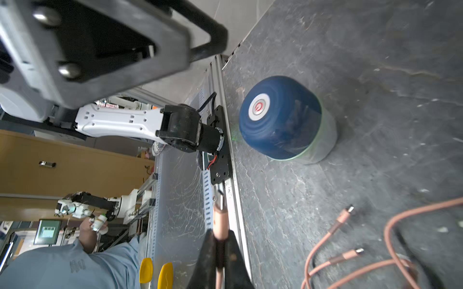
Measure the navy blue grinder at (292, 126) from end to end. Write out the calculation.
True span: about 12.8 cm
Opposite edges: (246, 95), (330, 152)
Apparent span = sqrt((330 - 246)^2 + (152 - 95)^2) = 102 px
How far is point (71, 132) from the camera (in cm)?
29.6
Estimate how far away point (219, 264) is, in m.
0.07
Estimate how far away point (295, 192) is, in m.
0.24
